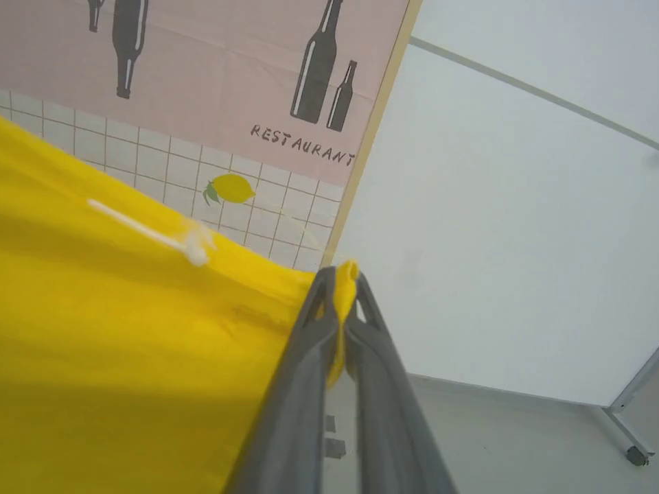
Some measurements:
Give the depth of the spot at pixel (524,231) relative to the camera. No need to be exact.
33 inches.
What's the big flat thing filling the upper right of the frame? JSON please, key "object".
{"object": "white board or panel"}
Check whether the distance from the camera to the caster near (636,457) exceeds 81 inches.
No.
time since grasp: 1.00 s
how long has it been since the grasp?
It's been 1.00 s since the grasp.
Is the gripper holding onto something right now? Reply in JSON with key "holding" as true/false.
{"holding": true}
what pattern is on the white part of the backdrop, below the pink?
thin dark grid lines
